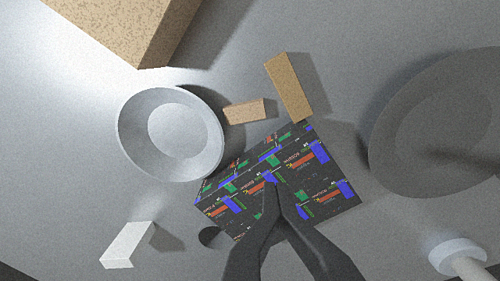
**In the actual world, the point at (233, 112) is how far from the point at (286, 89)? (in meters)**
0.074

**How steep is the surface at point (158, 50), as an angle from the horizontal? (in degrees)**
90

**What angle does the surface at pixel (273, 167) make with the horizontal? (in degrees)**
0

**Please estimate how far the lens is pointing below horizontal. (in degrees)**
66

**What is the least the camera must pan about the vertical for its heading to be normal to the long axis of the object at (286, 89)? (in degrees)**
60

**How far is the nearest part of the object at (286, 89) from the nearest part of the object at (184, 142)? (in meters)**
0.083

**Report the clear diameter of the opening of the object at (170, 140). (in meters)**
0.141

